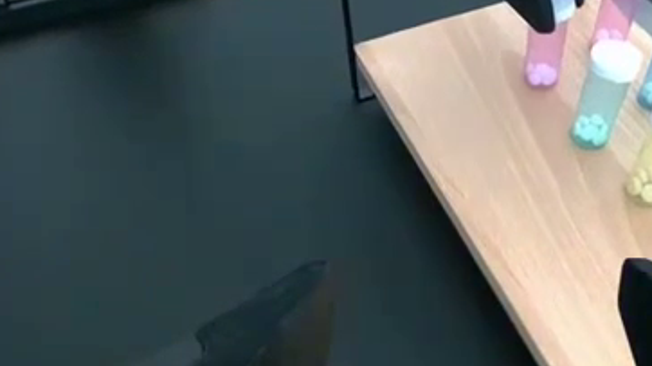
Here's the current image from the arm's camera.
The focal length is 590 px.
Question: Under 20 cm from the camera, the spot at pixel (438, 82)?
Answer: No.

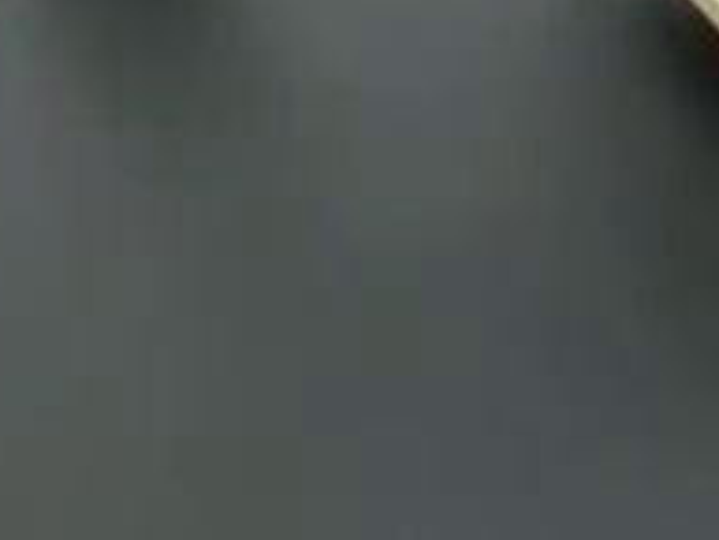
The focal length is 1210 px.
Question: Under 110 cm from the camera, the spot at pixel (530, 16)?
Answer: Yes.

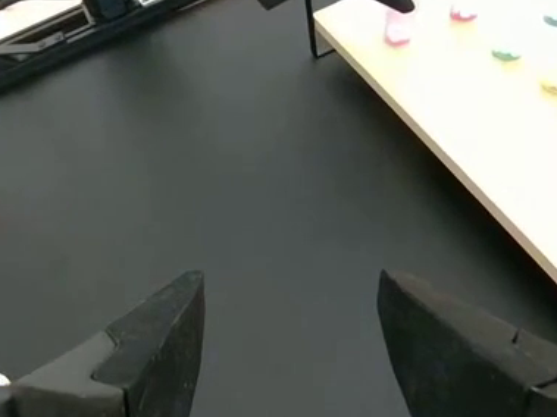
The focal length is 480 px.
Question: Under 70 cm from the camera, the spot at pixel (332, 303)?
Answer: Yes.

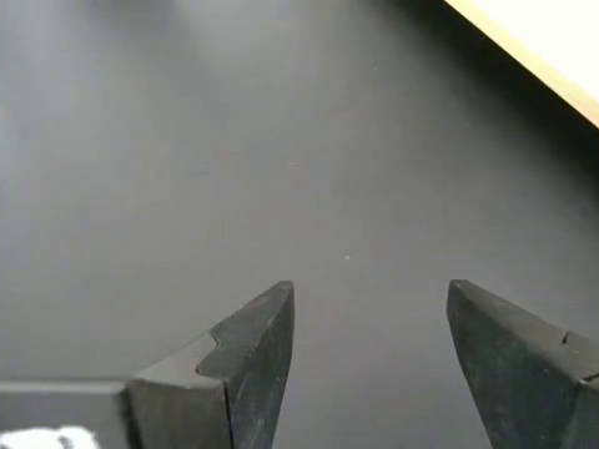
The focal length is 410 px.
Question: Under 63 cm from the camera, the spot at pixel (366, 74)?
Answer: Yes.

